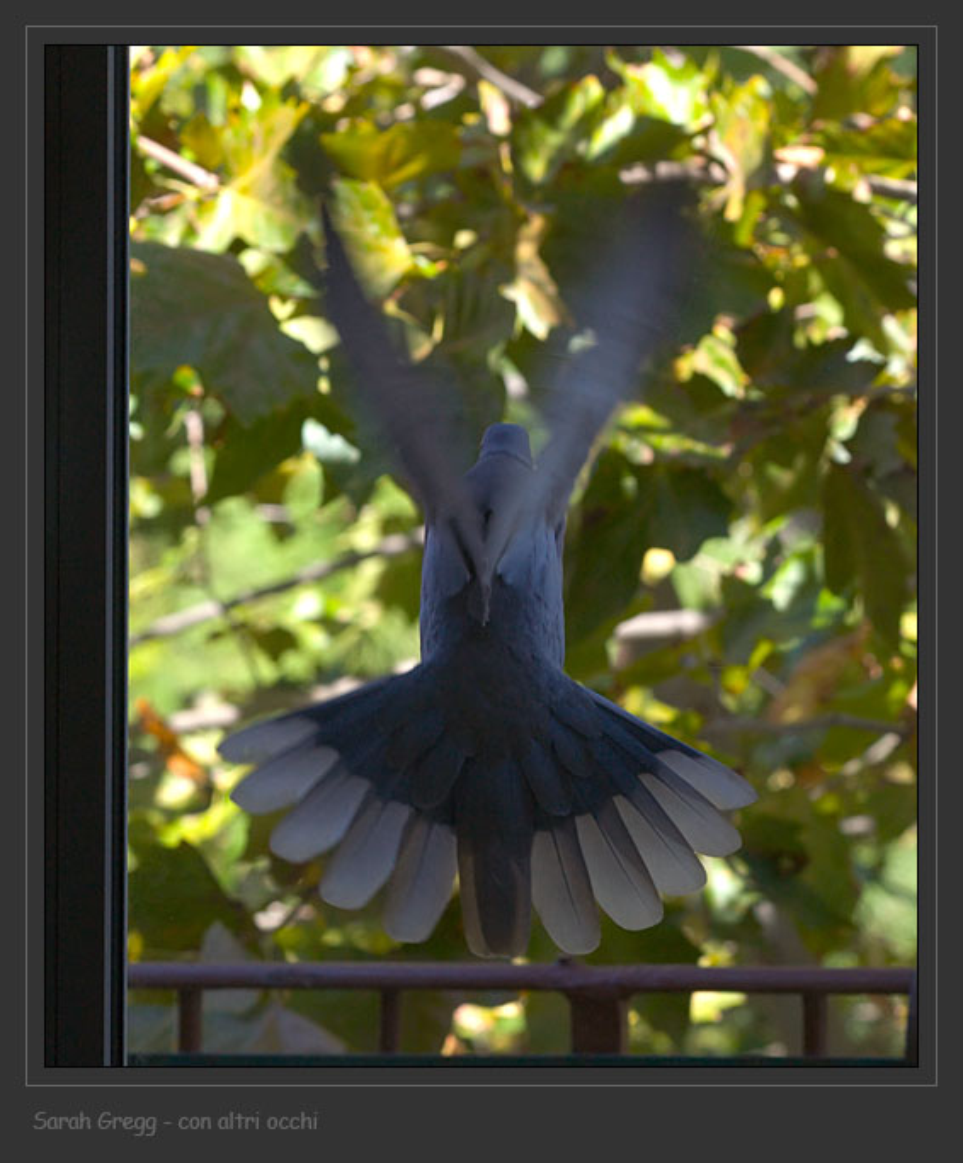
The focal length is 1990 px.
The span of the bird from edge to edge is 24.0 centimeters.
